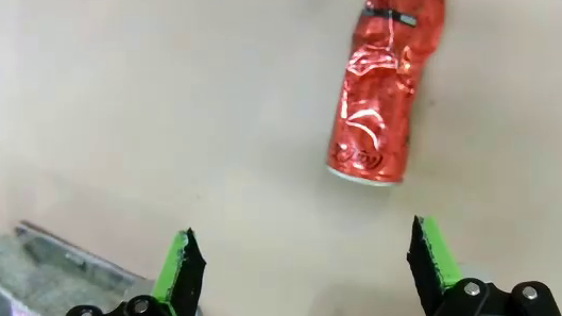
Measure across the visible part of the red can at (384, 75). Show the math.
Real size: about 4.4 cm
Opposite edges: (345, 68), (419, 83)
Apparent size = sqrt((419 - 345)^2 + (83 - 68)^2) = 76 px
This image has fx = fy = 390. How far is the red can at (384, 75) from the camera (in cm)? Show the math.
Distance = focal length * real size / apparent size = 390 * 4.4 / 76 = 22.6 cm
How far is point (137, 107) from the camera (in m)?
0.317
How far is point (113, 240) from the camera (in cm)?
35.3
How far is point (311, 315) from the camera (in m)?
0.301
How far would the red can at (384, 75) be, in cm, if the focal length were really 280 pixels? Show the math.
Distance = focal length * real size / apparent size = 280 * 4.4 / 76 = 16.2 cm
